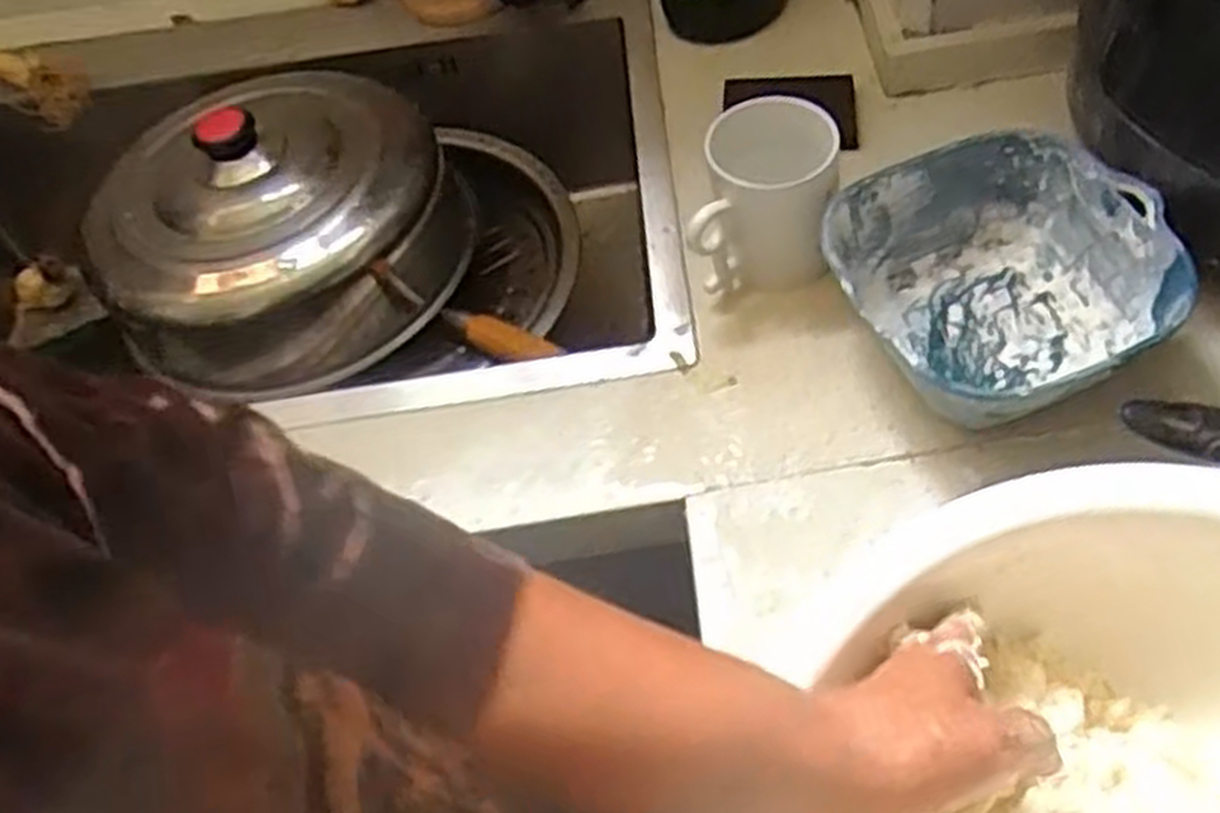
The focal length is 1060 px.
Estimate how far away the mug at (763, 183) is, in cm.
67.0
